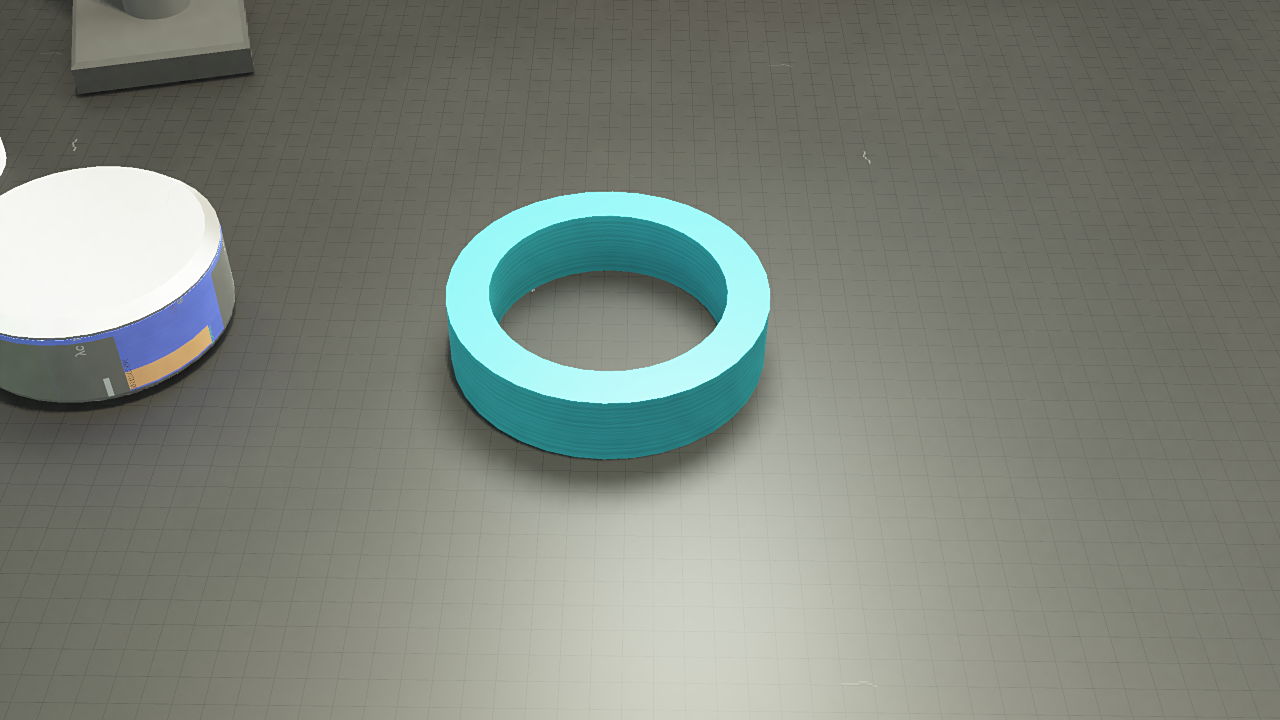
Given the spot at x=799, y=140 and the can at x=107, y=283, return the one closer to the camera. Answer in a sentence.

Of the spot at x=799, y=140 and the can at x=107, y=283, nearest the camera position is the can at x=107, y=283.

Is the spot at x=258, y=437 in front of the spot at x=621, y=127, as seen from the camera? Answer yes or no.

Yes.

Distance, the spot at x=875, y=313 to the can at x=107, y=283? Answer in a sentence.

In the real scene, the spot at x=875, y=313 and the can at x=107, y=283 are separated by 0.247 metres, point to point.

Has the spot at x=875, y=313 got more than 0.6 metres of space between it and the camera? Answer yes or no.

No.

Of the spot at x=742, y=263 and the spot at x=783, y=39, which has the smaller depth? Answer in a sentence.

Comparing how far the spot at x=742, y=263 and the spot at x=783, y=39 are from the camera, the nearer is the spot at x=742, y=263.

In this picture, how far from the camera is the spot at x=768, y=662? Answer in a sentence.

The camera is separated from the spot at x=768, y=662 by 0.381 metres.

